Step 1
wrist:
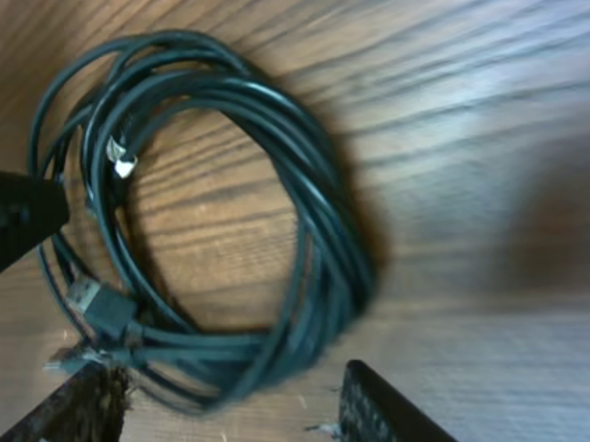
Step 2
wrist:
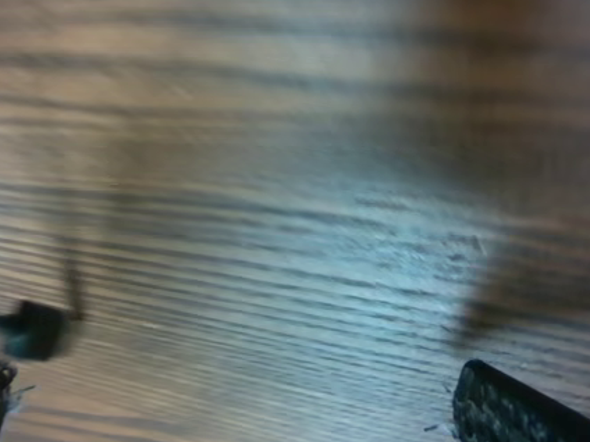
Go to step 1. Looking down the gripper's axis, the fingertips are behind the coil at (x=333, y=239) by 42 millimetres.
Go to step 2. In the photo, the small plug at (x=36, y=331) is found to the left of the gripper.
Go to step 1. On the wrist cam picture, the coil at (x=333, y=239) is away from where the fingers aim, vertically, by 12 millimetres up.
